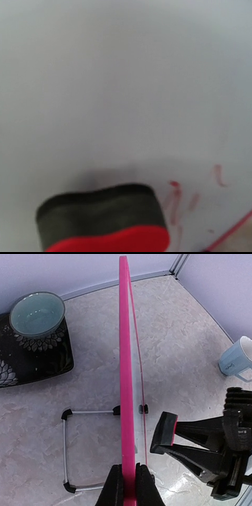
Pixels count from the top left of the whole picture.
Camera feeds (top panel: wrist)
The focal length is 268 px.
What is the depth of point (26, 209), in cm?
8.2
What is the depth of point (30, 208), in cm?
8.3
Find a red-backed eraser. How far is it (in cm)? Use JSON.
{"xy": [103, 215], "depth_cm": 7.4}
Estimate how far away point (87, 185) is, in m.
0.086
